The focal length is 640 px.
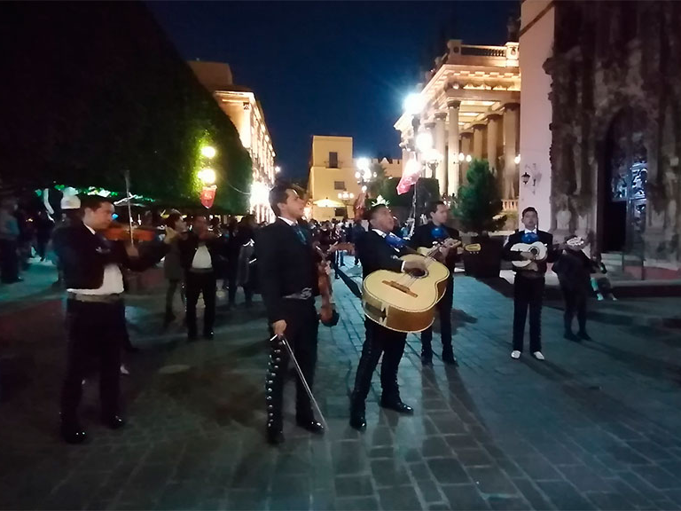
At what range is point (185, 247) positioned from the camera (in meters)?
8.97

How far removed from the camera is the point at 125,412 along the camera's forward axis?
5.91 meters

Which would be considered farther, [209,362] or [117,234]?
[209,362]

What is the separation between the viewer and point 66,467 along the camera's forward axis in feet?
15.1

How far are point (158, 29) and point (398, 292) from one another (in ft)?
42.9

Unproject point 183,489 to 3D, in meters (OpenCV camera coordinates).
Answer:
(-1.01, 1.51, 4.21)

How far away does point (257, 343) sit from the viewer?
897 cm

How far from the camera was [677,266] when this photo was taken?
1576cm

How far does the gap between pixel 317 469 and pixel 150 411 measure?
2138 millimetres

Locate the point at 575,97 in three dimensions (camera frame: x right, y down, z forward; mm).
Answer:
(8182, -5500, 21988)

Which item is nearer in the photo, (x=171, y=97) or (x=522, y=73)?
(x=171, y=97)

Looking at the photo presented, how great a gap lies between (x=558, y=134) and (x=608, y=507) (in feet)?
67.3

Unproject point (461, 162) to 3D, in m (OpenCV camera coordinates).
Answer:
(7.68, -5.87, 40.43)

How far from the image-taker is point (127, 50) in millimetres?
12645

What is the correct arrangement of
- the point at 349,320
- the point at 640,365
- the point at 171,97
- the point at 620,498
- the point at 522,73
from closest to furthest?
the point at 620,498, the point at 640,365, the point at 349,320, the point at 171,97, the point at 522,73

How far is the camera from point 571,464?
14.7ft

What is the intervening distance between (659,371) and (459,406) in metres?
2.75

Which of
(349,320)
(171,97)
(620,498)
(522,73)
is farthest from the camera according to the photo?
(522,73)

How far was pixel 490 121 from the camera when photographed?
4052 centimetres

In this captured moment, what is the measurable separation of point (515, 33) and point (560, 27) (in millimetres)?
17400

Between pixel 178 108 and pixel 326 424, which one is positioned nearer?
pixel 326 424

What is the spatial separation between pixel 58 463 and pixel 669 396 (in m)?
5.39

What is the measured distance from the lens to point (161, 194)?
1809cm
